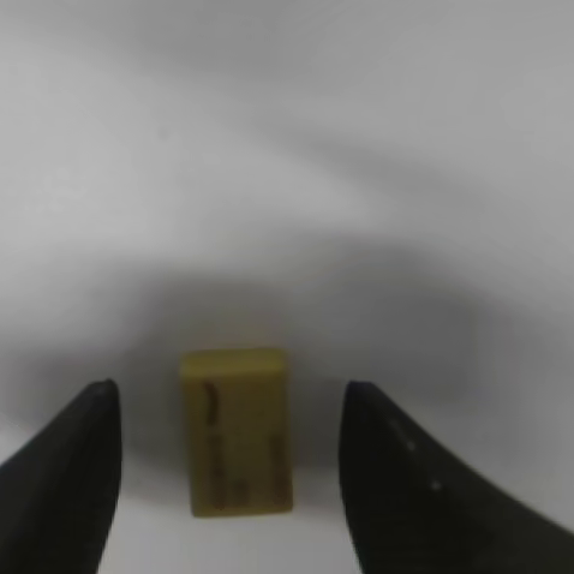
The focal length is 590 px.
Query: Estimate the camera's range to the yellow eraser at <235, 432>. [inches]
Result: 4.6 inches
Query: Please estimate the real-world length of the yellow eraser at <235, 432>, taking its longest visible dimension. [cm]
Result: 3.3 centimeters
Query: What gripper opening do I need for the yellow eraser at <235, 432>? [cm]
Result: 2.0 centimeters
